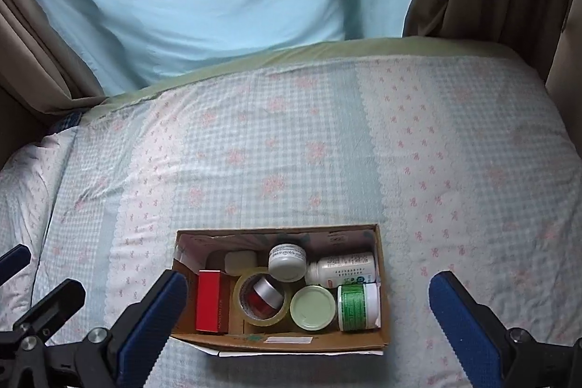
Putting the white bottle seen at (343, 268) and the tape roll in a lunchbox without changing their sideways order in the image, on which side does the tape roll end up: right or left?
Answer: left
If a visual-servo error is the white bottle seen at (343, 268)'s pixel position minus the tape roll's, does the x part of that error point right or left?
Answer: right
